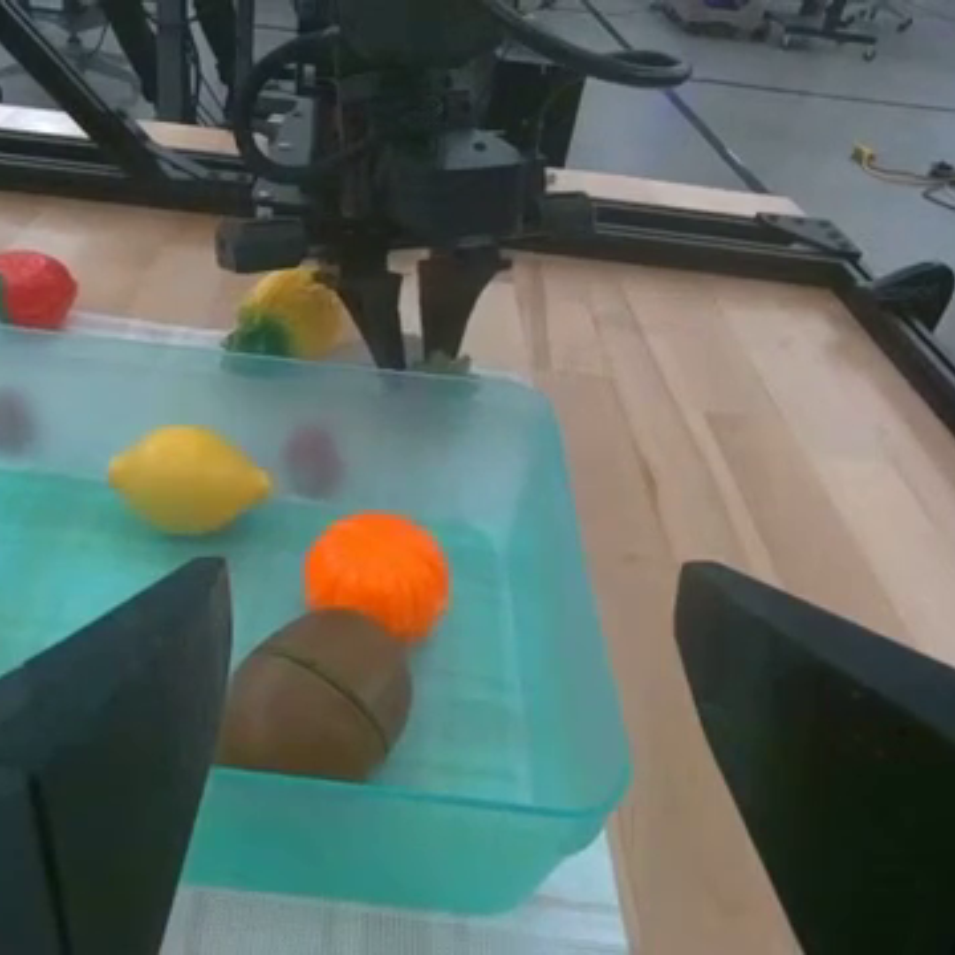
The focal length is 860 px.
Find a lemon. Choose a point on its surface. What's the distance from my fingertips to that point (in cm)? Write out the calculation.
Where the fingertips would meet: pixel (443, 619), depth ≈ 10.9 cm
Lemon: pixel (187, 481), depth ≈ 32.8 cm
Forward = object depth − fingertip depth = 32.8 − 10.9 = 21.9 cm
Right of the fingertips ≈ -7.7 cm
Down from the fingertips ≈ -1.5 cm
Straight-line distance = √(forward² + right² + down²) = √(21.9² + (-7.7)² + (-1.5)²) = 23.3 cm
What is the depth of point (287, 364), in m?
0.342
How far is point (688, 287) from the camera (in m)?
0.600
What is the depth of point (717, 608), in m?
0.093
